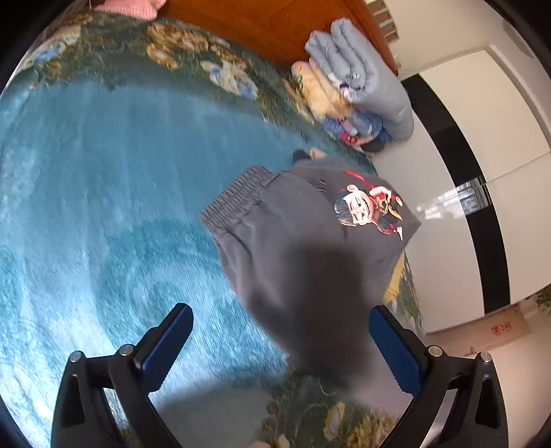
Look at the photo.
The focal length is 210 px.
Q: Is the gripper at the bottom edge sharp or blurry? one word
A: Blurry
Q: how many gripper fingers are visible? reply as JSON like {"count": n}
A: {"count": 2}
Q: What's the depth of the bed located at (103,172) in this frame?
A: Approx. 17.3 cm
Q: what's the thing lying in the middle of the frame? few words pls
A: dark grey garment with a cartoon print
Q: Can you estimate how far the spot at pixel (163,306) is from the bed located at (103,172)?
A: Approx. 16.9 cm
